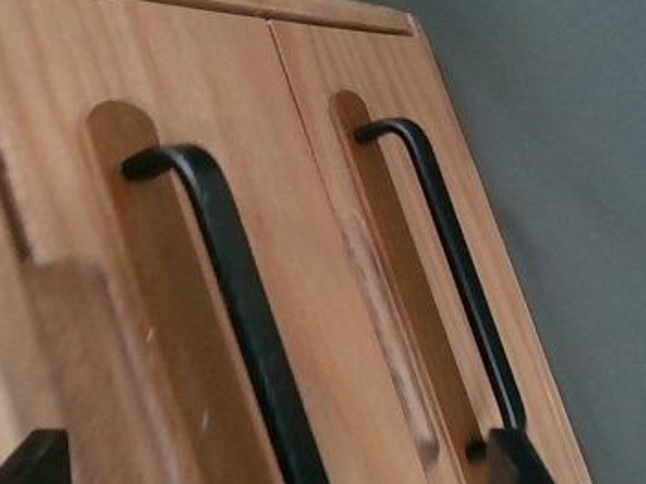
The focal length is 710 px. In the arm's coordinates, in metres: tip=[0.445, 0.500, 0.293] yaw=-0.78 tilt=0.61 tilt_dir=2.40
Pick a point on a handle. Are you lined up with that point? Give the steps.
Handle: pixel (304, 477)
Spot straight below the gripper: (609, 217)
Gap right in the picture ≈ -0.011 m
Gap up in the picture ≈ -0.025 m
Picture right, in the arm's axes = (cos(yaw), sin(yaw)) = (cos(-0.78), sin(-0.78)) = (0.711, -0.703)
Picture up, in the arm's axes = (-sin(yaw), cos(yaw)) = (0.703, 0.711)
Move = gap right × picture right + gap up × picture up = -0.011 × (0.711, -0.703) + (-0.025) × (0.703, 0.711) = (-0.025, -0.010) m
Target = tip + move = (0.445, 0.500) + (-0.025, -0.010) = (0.420, 0.490) m
Length of the move = √((-0.025)² + (-0.010)²) = 0.027 m
Lined up (within 0.02 m)? 0.027 ≥ 0.02, so no
